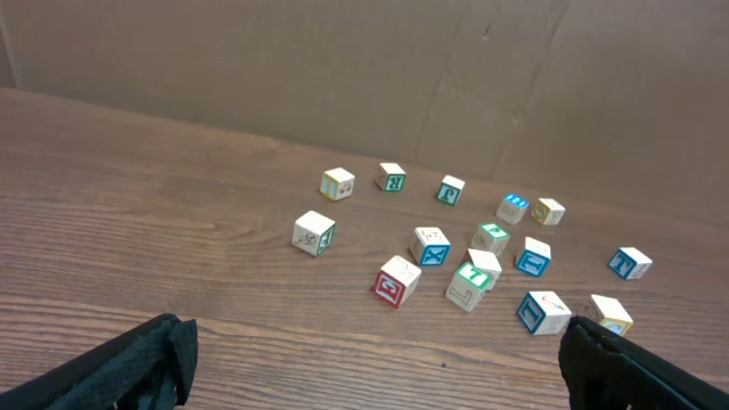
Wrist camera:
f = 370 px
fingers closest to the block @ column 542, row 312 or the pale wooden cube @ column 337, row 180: the block
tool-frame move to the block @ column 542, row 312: right: 163 millimetres, down: 164 millimetres, forward: 190 millimetres
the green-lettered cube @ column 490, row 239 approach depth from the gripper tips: 301 millimetres
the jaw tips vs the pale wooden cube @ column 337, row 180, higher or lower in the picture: lower
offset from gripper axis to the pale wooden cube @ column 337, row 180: left: 34 millimetres, down: 101 millimetres
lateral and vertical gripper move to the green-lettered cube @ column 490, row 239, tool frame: right: 146 millimetres, down: 153 millimetres
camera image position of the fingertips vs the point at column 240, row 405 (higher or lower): higher
